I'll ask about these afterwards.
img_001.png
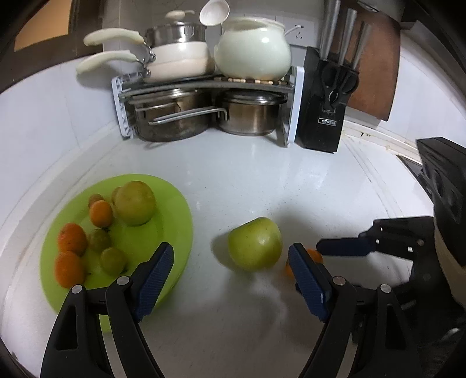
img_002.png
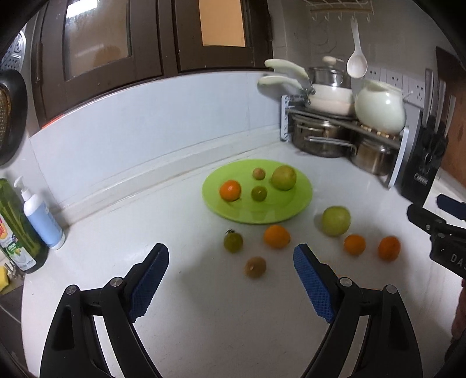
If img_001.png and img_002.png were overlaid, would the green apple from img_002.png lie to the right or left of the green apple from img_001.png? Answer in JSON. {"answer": "right"}
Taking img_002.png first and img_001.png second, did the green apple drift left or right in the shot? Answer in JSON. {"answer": "left"}
